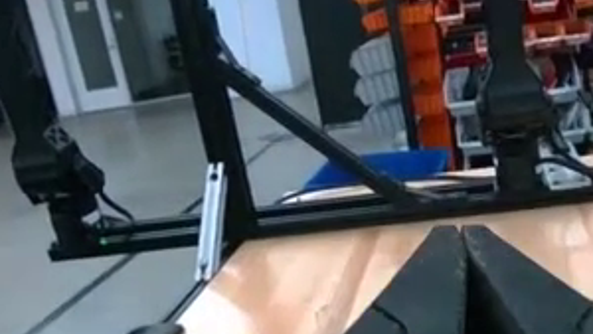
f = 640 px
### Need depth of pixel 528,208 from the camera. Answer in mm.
740 mm.

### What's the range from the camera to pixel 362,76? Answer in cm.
299.3 cm.

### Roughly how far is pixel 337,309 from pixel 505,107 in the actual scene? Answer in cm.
29.7 cm.

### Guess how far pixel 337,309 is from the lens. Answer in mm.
614 mm.

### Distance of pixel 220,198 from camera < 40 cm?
No.

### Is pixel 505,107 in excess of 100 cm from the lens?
No.

